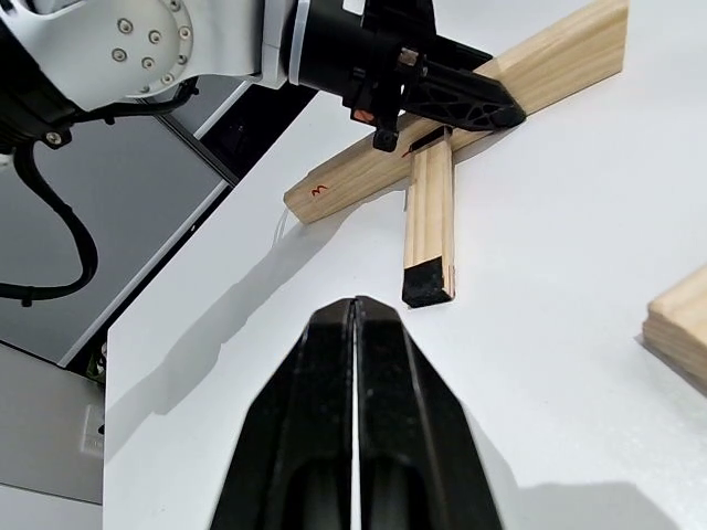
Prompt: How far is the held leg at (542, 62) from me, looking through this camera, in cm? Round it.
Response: about 19 cm

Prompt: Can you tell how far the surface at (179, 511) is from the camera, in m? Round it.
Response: about 0.21 m

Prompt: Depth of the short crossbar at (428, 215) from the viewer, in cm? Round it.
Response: about 20 cm

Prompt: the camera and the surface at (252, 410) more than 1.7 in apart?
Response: yes

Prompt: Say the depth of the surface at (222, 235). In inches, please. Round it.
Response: about 18 in

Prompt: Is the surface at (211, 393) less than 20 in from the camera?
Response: yes

